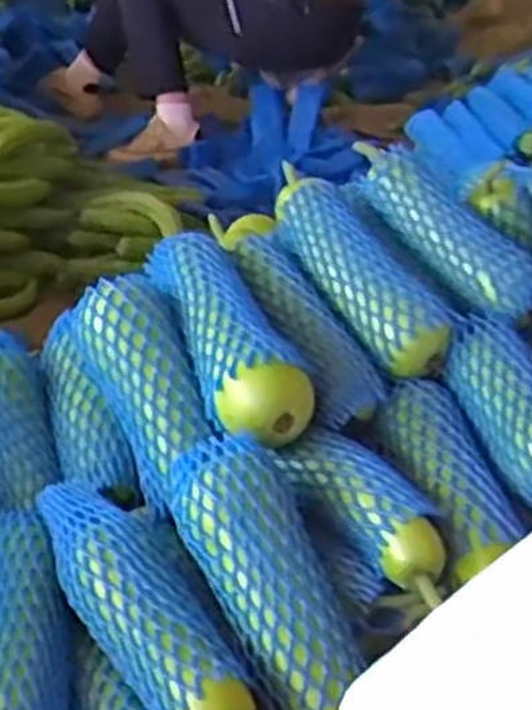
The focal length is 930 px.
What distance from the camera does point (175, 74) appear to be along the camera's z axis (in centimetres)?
217.6

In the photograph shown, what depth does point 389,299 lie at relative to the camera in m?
0.823

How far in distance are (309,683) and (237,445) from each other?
0.585ft

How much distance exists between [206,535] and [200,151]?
148.2 cm

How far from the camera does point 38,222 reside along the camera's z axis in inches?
60.79

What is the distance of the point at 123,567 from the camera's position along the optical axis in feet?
2.139

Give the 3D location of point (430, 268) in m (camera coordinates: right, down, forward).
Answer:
(0.152, -0.079, 0.890)

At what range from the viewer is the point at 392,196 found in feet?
3.027

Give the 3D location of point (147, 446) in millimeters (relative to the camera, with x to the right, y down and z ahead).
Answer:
(-98, 76, 764)

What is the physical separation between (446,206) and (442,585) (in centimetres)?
37.8

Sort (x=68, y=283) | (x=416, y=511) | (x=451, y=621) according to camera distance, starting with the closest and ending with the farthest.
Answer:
(x=451, y=621) → (x=416, y=511) → (x=68, y=283)

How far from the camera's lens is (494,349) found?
0.807 m

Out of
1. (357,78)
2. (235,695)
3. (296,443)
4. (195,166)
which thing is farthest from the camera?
(357,78)

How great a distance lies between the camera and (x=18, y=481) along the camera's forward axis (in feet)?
2.642

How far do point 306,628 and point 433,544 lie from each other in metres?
0.112

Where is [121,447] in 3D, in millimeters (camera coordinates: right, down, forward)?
(-123, 79, 786)

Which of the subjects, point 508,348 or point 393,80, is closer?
point 508,348

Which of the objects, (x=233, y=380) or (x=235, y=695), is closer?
(x=235, y=695)

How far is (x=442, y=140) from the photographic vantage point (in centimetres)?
156.0

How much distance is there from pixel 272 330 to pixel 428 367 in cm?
14.7

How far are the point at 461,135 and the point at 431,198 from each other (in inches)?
26.94

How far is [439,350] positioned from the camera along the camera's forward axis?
0.823 meters

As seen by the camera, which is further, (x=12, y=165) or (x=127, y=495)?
(x=12, y=165)
